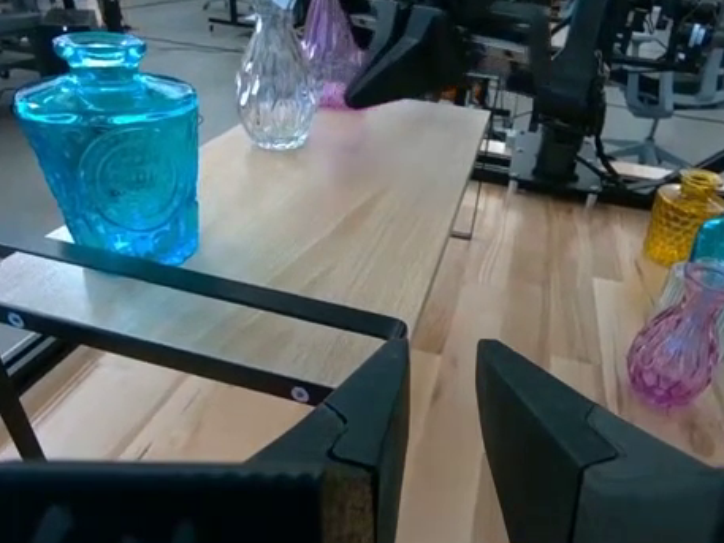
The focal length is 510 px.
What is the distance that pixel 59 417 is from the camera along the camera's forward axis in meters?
0.358

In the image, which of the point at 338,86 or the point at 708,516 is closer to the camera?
the point at 708,516

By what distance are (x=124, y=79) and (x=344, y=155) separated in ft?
0.617

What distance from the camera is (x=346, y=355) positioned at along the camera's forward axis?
0.677ft

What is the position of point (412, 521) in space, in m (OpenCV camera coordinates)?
(0.030, 0.148, 0.300)

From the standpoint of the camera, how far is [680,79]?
8.963 feet

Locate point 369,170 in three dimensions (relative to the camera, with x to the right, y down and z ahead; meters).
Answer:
(0.006, -0.072, 0.368)

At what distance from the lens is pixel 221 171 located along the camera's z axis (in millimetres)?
352

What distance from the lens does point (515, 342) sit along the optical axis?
0.438 metres

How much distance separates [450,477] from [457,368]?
10.2 cm

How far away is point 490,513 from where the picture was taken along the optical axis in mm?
305

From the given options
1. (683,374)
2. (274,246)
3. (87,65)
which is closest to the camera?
(87,65)

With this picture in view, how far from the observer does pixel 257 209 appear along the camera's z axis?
30.8 cm

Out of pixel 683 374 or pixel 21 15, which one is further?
pixel 21 15

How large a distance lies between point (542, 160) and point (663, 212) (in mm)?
196

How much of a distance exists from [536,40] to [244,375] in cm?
24.4

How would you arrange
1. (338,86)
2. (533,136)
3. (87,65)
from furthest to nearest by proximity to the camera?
(533,136), (338,86), (87,65)

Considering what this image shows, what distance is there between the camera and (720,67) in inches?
107.16

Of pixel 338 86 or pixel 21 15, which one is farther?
pixel 21 15

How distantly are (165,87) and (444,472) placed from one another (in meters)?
0.271

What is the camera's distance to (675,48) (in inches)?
61.13

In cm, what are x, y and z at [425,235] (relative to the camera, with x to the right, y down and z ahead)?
(3.7, -2.1, 29.2)

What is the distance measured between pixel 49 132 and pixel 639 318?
18.90 inches
